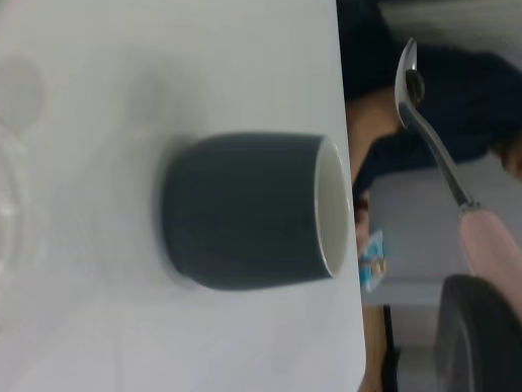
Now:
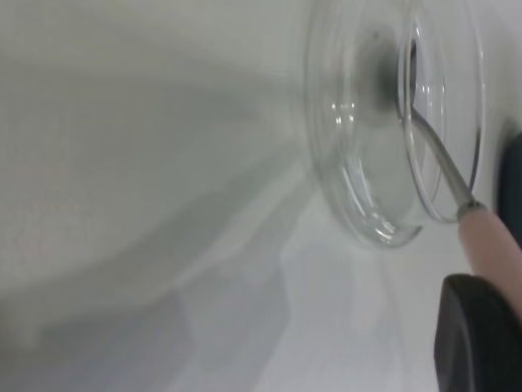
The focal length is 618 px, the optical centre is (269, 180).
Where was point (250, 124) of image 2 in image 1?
out of view
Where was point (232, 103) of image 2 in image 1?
out of view
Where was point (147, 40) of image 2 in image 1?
out of view
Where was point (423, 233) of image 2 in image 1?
[30, 317]
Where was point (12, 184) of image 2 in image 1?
out of view
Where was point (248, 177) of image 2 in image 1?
out of view
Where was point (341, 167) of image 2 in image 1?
out of view
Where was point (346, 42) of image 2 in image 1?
out of view
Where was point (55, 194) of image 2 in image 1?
out of view
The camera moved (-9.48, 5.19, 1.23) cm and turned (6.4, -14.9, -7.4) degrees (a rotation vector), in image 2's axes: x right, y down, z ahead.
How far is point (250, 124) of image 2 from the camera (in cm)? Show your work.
In image 1: out of view, so can't triangulate
Estimated depth ≈ 14.7 cm
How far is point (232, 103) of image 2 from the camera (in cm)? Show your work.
In image 1: out of view, so can't triangulate
Estimated depth ≈ 14.1 cm
